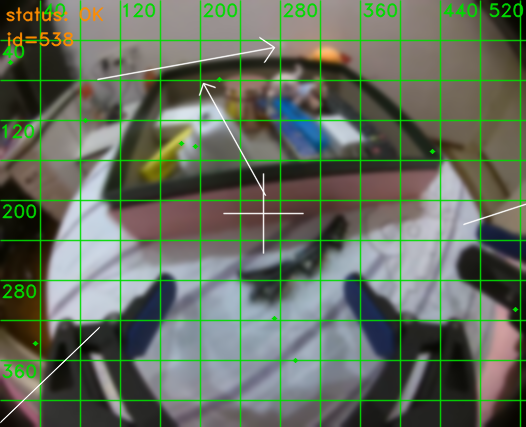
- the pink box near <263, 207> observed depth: 135 mm
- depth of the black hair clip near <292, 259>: 135 mm
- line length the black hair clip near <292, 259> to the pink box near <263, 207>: 41 mm
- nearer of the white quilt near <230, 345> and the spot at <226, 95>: The white quilt near <230, 345>
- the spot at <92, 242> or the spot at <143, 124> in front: The spot at <92, 242>
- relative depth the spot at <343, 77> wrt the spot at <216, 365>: 148 mm
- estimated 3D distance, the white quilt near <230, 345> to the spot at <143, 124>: 204 mm
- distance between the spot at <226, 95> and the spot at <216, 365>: 227 mm
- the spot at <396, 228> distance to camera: 152 mm
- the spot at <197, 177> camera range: 104 mm
